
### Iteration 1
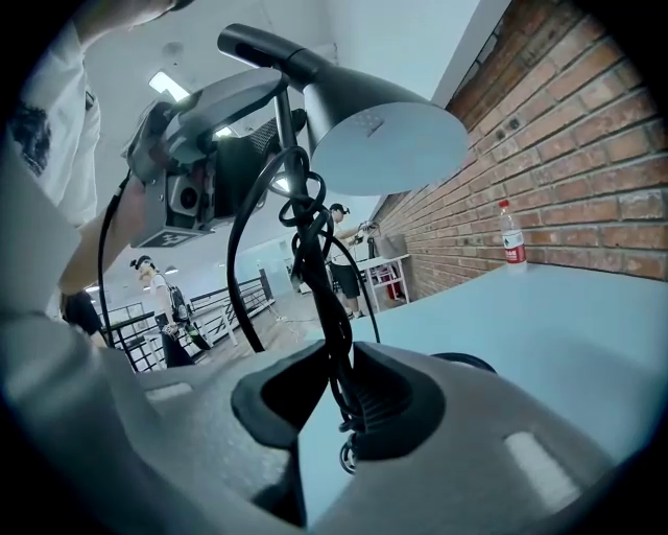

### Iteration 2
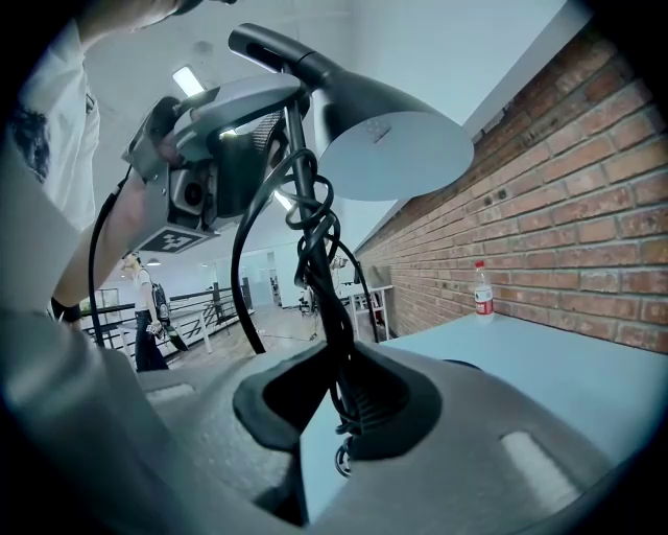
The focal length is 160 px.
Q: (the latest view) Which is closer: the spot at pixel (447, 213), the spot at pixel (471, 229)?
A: The spot at pixel (471, 229)
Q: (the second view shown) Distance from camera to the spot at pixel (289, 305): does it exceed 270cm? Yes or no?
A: Yes
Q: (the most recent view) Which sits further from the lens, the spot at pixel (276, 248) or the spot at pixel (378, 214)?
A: The spot at pixel (276, 248)
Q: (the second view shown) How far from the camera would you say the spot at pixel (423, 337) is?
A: About 50.6cm
